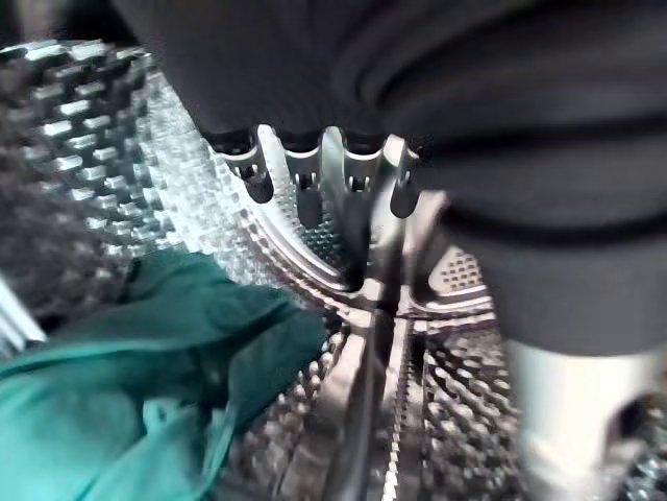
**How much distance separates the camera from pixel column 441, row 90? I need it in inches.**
Somewhere near 2.4 in.

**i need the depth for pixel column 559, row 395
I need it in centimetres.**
About 9.2 cm from the camera.

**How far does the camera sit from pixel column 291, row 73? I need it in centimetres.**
Approximately 7.1 cm.

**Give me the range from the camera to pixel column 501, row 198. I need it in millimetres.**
Maybe 70 mm.

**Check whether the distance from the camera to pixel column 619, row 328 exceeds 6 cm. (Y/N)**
Y

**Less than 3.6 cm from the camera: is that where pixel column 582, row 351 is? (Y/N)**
N

